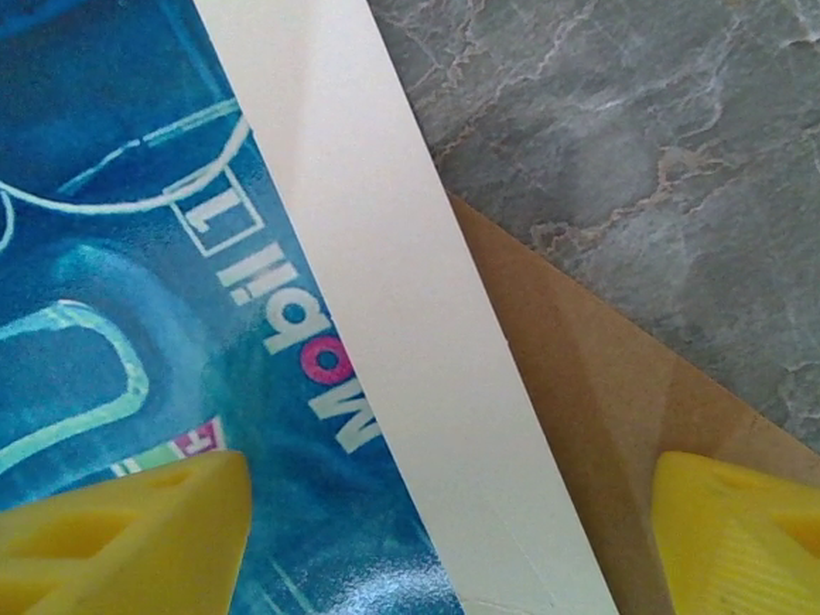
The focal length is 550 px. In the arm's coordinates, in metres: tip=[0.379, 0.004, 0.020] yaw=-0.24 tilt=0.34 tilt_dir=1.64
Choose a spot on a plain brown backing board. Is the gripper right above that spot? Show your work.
Plain brown backing board: at (618, 402)
Spot straight below the gripper: (451, 478)
Gap right in the picture ~ 0.027 m
Gap up in the picture ~ 0.014 m
Picture right, in the arm's axes = (cos(yaw), sin(yaw)) = (cos(-0.24), sin(-0.24)) = (0.971, -0.238)
Picture up, in the arm's axes = (-sin(yaw), cos(yaw)) = (0.238, 0.971)
Move = gap right * picture right + gap up * picture up = 0.027 * (0.971, -0.238) + 0.014 * (0.238, 0.971) = (0.030, 0.007) m
Goal = tip + move = (0.379, 0.004) + (0.030, 0.007) = (0.409, 0.011) m
Length of the move = sqrt(0.030**2 + 0.007**2) = 0.031 m
Lined up (within 0.02 m)? 0.031 >= 0.02, so no
